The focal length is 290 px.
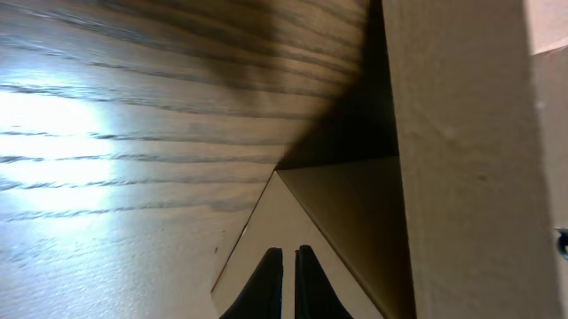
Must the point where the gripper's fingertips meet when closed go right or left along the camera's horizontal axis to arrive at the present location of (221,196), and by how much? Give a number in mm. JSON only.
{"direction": "left", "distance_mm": 31}

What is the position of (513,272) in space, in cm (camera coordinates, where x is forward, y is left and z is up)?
(7.4, -5.9, -2.9)

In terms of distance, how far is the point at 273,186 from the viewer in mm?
155

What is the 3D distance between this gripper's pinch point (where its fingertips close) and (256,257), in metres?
0.084

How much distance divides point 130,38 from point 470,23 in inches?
3.58

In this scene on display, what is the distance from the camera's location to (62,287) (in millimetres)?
124

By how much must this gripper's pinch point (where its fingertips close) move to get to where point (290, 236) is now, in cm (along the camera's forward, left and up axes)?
(5.1, -0.3, -0.5)

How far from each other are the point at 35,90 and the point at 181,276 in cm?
13.7

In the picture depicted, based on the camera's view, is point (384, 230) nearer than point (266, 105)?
No

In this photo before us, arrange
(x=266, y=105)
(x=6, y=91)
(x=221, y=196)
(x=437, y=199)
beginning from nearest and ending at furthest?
(x=6, y=91) < (x=437, y=199) < (x=266, y=105) < (x=221, y=196)

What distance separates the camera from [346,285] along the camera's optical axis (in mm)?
121

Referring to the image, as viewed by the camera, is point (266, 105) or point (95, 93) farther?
point (266, 105)

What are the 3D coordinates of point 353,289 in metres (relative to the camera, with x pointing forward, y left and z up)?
(0.118, -0.028, -0.053)

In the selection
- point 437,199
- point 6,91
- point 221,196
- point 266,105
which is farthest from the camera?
point 221,196

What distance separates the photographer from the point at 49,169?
0.281ft

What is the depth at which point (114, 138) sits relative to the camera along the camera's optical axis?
90mm

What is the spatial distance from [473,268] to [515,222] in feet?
0.058

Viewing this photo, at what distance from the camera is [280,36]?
0.322 feet

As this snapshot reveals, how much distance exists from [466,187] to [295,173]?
90 millimetres

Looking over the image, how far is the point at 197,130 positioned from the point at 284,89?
3.8cm

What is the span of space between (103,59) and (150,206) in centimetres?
6.5

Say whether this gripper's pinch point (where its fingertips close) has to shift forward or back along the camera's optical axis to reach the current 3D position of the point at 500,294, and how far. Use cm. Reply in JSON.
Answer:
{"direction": "back", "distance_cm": 1.9}

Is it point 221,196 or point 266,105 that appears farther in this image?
point 221,196

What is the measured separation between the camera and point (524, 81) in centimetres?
6.9

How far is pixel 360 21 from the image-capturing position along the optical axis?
11.4 centimetres

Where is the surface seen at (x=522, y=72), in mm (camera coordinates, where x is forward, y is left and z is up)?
(70, -58, 21)

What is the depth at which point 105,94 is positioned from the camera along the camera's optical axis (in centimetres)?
8.0
